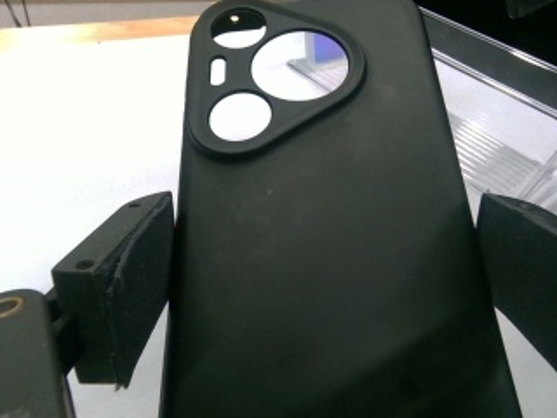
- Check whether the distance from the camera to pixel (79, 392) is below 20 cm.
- Yes.
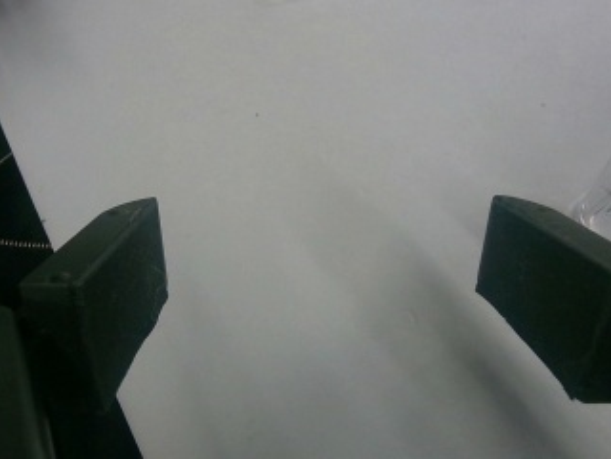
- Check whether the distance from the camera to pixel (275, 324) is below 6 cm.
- No.
